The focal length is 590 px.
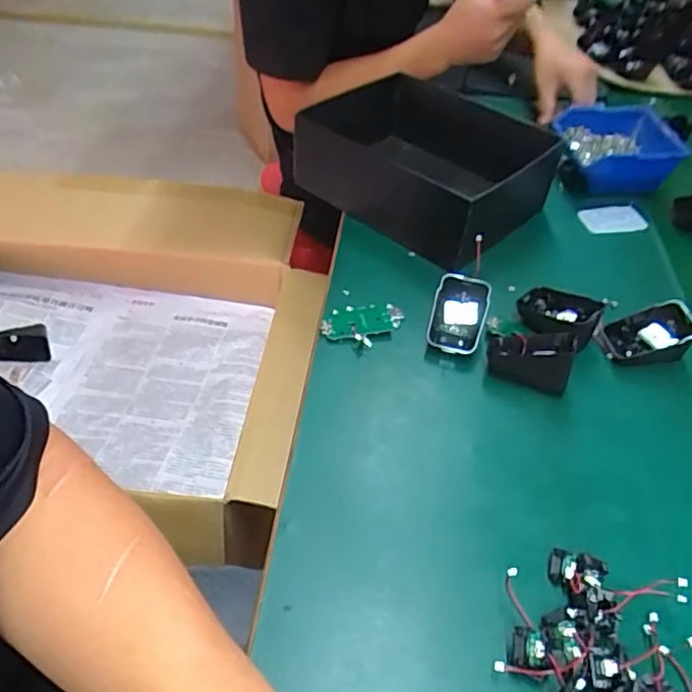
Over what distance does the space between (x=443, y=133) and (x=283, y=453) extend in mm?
405

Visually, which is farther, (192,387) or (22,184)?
(22,184)

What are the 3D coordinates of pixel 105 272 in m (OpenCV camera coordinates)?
(-0.331, -0.101, 0.817)

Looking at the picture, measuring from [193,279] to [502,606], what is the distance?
0.593m

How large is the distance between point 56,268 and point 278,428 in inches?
17.70

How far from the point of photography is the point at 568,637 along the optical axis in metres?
0.348

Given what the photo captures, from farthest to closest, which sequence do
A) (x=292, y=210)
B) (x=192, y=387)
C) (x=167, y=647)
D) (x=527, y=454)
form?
1. (x=292, y=210)
2. (x=192, y=387)
3. (x=527, y=454)
4. (x=167, y=647)

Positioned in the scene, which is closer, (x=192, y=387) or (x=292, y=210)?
(x=192, y=387)

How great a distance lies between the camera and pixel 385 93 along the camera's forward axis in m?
0.652

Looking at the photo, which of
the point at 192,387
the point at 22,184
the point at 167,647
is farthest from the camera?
the point at 22,184

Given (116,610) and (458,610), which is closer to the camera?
(116,610)

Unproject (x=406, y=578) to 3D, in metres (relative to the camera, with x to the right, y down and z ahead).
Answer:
(0.039, 0.149, 0.380)

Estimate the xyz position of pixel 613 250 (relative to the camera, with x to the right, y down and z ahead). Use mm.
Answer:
(295, -105, 655)

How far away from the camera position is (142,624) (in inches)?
11.96

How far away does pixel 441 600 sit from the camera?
0.373m

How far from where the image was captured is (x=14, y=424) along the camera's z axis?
0.338m

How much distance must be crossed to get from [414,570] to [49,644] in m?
0.213

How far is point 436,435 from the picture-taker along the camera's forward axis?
45.4cm

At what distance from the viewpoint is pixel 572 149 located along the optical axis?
686 millimetres

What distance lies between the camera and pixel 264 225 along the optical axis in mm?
923

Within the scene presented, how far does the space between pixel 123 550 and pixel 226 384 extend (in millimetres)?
429

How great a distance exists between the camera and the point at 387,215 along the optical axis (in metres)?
0.609

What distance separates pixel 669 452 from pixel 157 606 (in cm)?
37.6
